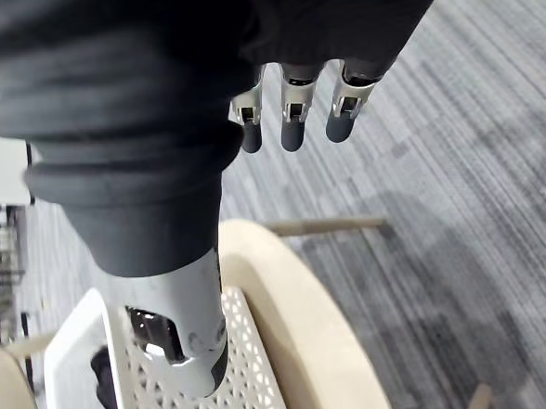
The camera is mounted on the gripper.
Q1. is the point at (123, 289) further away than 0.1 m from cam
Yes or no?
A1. no

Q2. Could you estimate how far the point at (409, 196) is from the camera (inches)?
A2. Its depth is about 22.9 in.

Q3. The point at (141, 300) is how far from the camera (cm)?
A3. The point at (141, 300) sits about 6.2 cm away.

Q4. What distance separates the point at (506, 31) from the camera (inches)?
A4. 19.8 in from the camera.

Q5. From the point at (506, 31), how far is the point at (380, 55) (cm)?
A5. 62.5 cm or so.

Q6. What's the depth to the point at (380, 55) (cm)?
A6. Close to 8.0 cm.

